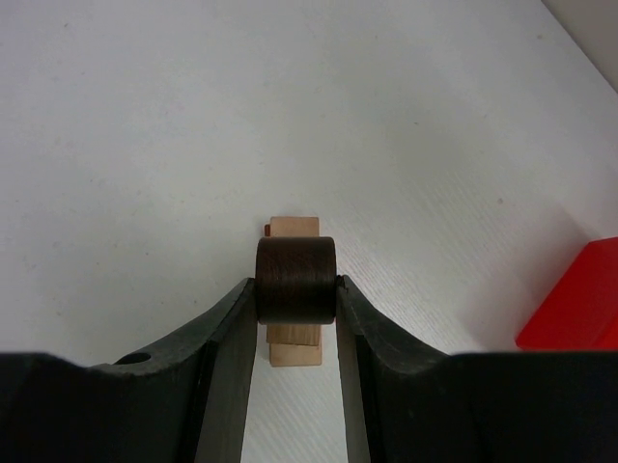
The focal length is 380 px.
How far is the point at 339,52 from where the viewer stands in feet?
0.939

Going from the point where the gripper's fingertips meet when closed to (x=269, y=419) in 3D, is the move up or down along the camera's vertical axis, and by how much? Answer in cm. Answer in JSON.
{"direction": "down", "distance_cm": 9.8}

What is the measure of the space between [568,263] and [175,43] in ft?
1.083

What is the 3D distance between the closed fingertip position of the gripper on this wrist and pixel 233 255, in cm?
11.5

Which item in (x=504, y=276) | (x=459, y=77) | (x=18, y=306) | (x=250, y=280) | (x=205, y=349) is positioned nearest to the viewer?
(x=205, y=349)

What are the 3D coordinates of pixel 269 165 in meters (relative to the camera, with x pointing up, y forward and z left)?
(0.048, 0.267, 0.029)

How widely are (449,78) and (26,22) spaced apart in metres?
0.308

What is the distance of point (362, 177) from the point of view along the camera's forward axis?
27.3cm

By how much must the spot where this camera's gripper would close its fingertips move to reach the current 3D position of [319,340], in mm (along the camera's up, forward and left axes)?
(-41, 65, -10)

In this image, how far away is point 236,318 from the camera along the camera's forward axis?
10.3cm

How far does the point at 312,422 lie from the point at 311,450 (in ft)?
0.058

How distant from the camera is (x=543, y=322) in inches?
9.89

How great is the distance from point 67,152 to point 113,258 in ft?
0.257

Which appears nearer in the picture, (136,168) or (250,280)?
(250,280)

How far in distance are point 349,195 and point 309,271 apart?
0.139m

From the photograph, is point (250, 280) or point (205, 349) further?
point (250, 280)

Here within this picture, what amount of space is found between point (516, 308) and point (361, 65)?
0.211 meters

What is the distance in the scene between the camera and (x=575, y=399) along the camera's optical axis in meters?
0.031

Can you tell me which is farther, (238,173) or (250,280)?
(238,173)

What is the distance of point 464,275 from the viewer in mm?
270

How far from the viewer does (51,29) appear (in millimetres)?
264

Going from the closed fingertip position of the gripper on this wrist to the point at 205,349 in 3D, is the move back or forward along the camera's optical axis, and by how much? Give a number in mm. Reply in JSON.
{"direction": "back", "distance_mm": 69}

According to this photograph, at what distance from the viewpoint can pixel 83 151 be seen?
25.3 cm

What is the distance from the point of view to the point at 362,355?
0.249ft

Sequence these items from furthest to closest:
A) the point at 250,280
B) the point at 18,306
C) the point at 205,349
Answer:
1. the point at 18,306
2. the point at 250,280
3. the point at 205,349

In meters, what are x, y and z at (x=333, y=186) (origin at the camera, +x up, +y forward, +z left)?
(0.033, 0.269, -0.016)

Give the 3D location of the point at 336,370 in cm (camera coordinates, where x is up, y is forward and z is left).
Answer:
(-9.0, 25.0, -1.7)
